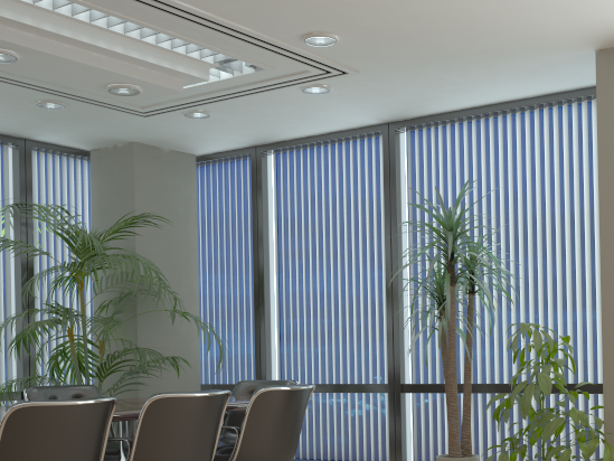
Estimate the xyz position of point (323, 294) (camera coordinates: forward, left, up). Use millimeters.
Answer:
(9143, -156, -595)

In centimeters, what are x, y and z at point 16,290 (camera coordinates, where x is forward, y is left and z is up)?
(912, 259, -55)

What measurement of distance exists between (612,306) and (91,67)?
12.0ft

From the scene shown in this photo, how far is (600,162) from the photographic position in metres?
6.53

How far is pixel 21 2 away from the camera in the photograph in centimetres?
586

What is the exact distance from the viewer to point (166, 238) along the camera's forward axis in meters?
9.59

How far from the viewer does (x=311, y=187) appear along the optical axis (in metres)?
9.34

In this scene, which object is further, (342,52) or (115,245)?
(115,245)

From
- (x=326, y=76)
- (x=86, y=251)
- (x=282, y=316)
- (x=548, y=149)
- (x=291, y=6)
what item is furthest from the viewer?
(x=282, y=316)

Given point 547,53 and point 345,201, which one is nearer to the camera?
point 547,53

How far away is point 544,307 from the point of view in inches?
305

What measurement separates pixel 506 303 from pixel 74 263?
360 cm

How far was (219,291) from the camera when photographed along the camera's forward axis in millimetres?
9905

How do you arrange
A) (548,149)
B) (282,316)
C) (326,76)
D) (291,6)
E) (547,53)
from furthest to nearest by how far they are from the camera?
(282,316) → (548,149) → (326,76) → (547,53) → (291,6)

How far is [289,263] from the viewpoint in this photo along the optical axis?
9.44 metres

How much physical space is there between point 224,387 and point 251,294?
0.95 meters

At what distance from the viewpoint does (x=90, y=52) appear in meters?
6.40

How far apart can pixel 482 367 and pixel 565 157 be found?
72.1 inches

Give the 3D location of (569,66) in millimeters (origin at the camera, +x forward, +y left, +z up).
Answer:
(7002, -1857, 1155)

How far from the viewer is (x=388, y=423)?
27.8 ft

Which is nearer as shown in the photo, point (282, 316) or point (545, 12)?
point (545, 12)

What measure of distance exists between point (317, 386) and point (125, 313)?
1.91 meters

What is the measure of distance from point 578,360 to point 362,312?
2.09 m
